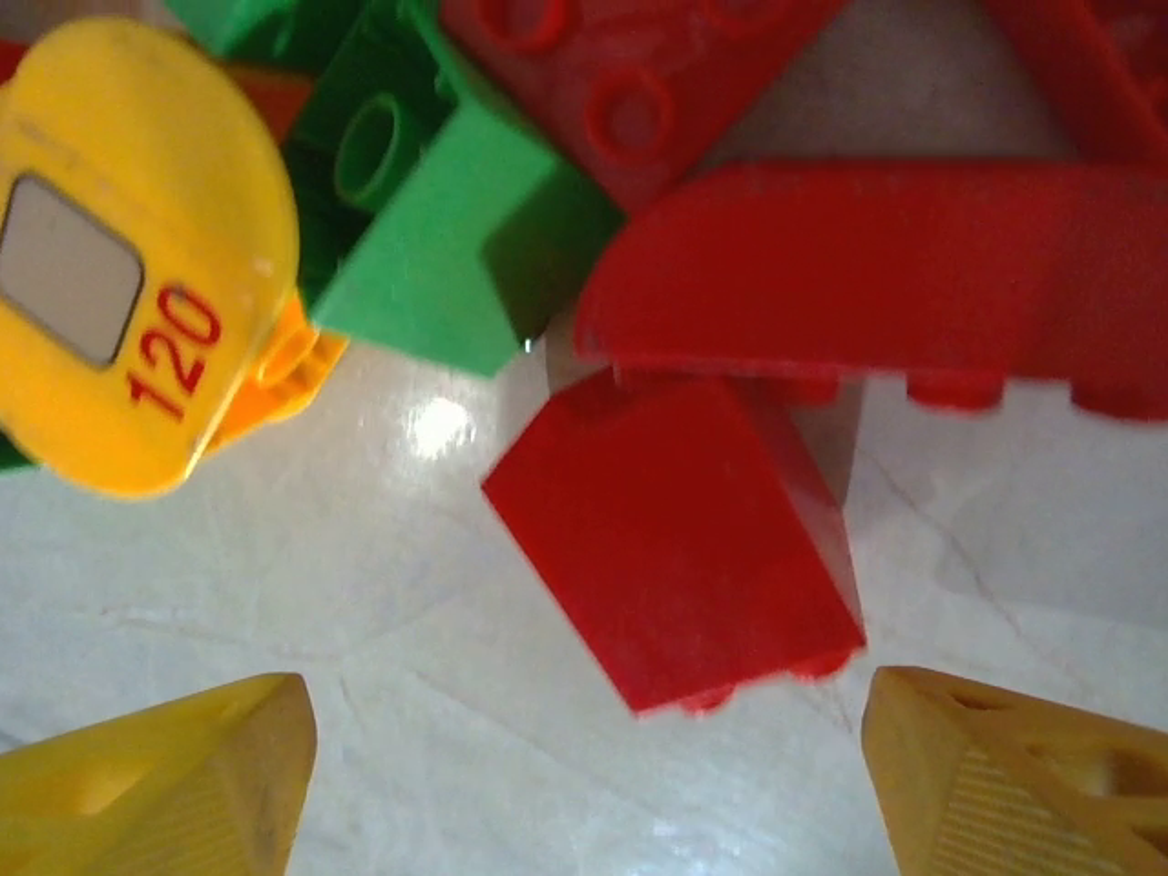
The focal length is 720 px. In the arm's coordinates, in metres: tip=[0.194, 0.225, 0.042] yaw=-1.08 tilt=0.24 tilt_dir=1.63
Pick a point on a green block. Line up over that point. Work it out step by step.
Green block: at (451, 229)
Where the gripper would land: (626, 579)
Error right in the picture ≈ -0.014 m
Error up in the picture ≈ 0.060 m
Picture right, in the arm's axes = (cos(yaw), sin(yaw)) = (cos(-1.08), sin(-1.08)) = (0.471, -0.882)
Picture up, in the arm's axes = (-sin(yaw), cos(yaw)) = (0.882, 0.471)
Move = error right × picture right + error up × picture up = -0.014 × (0.471, -0.882) + 0.060 × (0.882, 0.471) = (0.046, 0.041) m
New position = tip + move = (0.194, 0.225) + (0.046, 0.041) = (0.240, 0.266) m
Length of the move = √(0.046² + 0.041²) = 0.062 m
Lined up before moving (within 0.02 m)? 0.062 ≥ 0.02, so no
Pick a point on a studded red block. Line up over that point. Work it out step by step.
Studded red block: at (670, 510)
Where the gripper would land: (626, 579)
Error right in the picture ≈ 0.010 m
Error up in the picture ≈ 0.030 m
Picture right, in the arm's axes = (cos(yaw), sin(yaw)) = (cos(-1.08), sin(-1.08)) = (0.471, -0.882)
Picture up, in the arm's axes = (-sin(yaw), cos(yaw)) = (0.882, 0.471)
Move = error right × picture right + error up × picture up = 0.010 × (0.471, -0.882) + 0.030 × (0.882, 0.471) = (0.031, 0.005) m
New position = tip + move = (0.194, 0.225) + (0.031, 0.005) = (0.225, 0.230) m
Length of the move = √(0.031² + 0.005²) = 0.031 m
Lined up before moving (within 0.02 m)? 0.031 ≥ 0.02, so no
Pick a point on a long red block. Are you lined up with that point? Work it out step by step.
Long red block: at (962, 278)
Where the gripper would land: (626, 579)
Error right in the picture ≈ 0.036 m
Error up in the picture ≈ 0.057 m
Picture right, in the arm's axes = (cos(yaw), sin(yaw)) = (cos(-1.08), sin(-1.08)) = (0.471, -0.882)
Picture up, in the arm's axes = (-sin(yaw), cos(yaw)) = (0.882, 0.471)
Move = error right × picture right + error up × picture up = 0.036 × (0.471, -0.882) + 0.057 × (0.882, 0.471) = (0.067, -0.005) m
New position = tip + move = (0.194, 0.225) + (0.067, -0.005) = (0.261, 0.220) m
Length of the move = √(0.067² + (-0.005)²) = 0.067 m
Lined up (within 0.02 m)? 0.067 ≥ 0.02, so no
